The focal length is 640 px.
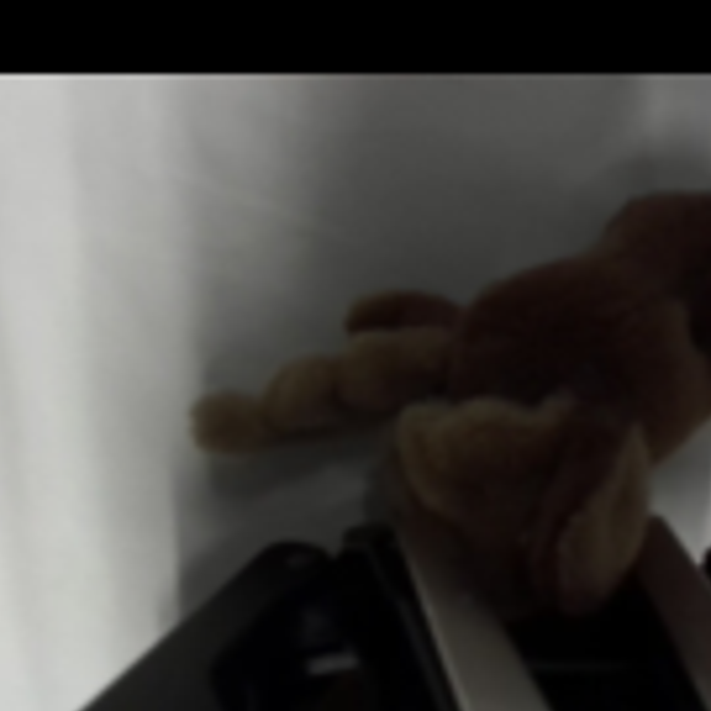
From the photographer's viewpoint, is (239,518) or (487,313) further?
(239,518)

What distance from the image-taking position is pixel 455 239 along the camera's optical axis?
0.511ft

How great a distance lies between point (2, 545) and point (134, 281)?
82 millimetres

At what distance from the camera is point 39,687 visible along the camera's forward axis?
0.576ft

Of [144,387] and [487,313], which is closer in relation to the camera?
[487,313]

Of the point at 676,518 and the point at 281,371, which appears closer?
the point at 281,371

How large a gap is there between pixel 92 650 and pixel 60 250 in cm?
11.1

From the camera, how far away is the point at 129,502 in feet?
0.545

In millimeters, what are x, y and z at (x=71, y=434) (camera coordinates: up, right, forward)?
(-21, -73, 163)

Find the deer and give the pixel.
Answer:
(550, 408)

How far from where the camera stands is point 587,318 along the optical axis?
11.0cm

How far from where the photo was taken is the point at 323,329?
15.9 centimetres

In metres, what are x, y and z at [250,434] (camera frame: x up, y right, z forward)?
(-0.019, -0.026, 0.154)

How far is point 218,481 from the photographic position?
0.165m

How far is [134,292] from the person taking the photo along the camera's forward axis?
0.157 meters

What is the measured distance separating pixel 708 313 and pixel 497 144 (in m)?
0.065

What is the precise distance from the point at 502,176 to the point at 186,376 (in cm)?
9.0

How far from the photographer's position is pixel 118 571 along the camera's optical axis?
0.170m
